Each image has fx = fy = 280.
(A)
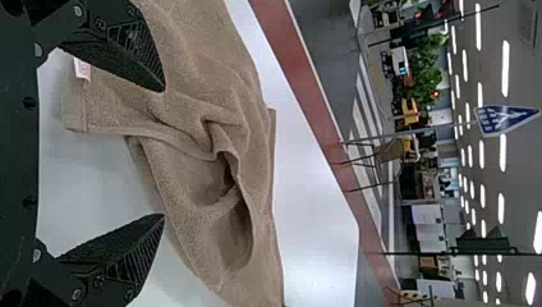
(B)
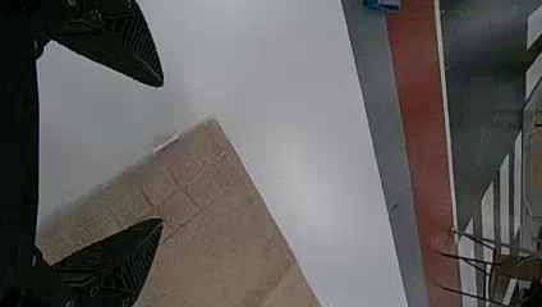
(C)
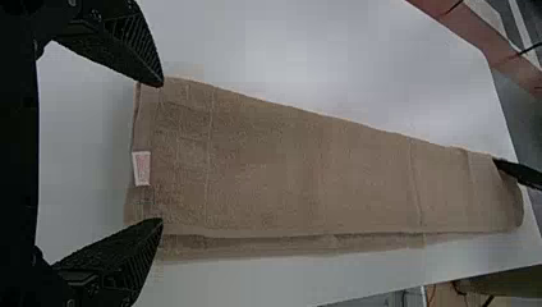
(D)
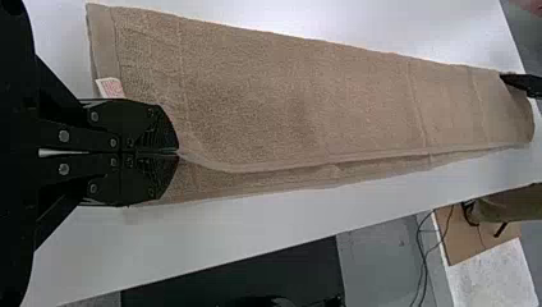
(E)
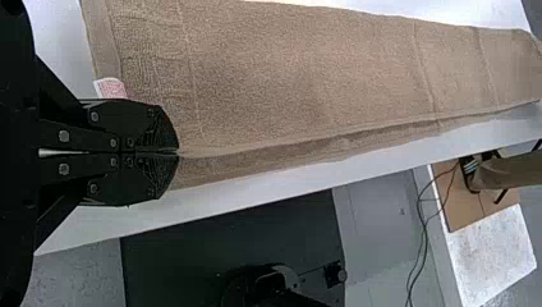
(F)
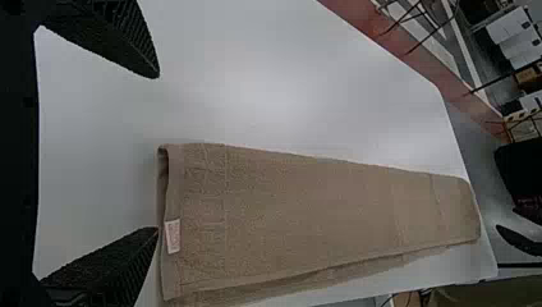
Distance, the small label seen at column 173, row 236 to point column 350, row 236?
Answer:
26.4 centimeters
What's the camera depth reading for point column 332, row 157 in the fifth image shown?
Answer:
30.5 centimeters
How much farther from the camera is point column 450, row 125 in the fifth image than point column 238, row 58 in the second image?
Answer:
13.3 centimeters
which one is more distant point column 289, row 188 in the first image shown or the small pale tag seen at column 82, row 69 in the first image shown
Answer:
point column 289, row 188 in the first image shown
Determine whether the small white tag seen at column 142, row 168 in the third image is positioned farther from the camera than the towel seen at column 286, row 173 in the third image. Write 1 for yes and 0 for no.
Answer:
0
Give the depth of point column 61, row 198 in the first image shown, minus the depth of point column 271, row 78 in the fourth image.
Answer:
-10.2 centimeters
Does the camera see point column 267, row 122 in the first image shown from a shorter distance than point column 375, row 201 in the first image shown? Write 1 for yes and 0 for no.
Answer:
1
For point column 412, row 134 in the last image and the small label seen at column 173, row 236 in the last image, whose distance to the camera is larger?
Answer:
point column 412, row 134 in the last image
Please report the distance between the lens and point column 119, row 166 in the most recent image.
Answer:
25.7 centimeters
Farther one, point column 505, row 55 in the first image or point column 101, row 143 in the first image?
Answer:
point column 505, row 55 in the first image
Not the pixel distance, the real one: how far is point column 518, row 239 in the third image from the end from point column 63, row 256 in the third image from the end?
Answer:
259.2 centimeters
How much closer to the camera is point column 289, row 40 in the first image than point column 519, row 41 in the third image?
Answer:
189.9 centimeters
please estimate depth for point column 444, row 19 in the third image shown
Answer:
313.1 centimeters
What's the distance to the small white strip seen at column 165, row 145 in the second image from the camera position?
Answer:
24.8 centimeters
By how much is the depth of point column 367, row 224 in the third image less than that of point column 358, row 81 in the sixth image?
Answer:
24.5 centimeters
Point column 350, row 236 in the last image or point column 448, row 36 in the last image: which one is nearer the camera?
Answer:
point column 350, row 236 in the last image
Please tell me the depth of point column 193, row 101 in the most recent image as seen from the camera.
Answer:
33.2 centimeters
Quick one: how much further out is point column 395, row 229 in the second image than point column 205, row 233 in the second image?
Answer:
198.2 centimeters
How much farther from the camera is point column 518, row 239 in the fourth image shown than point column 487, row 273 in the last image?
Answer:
123.0 centimeters
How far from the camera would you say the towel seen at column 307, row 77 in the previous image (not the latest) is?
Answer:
30.1 centimeters
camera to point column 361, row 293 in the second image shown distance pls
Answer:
47.7 centimeters
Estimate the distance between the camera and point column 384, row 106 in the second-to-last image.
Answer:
35.3 centimeters
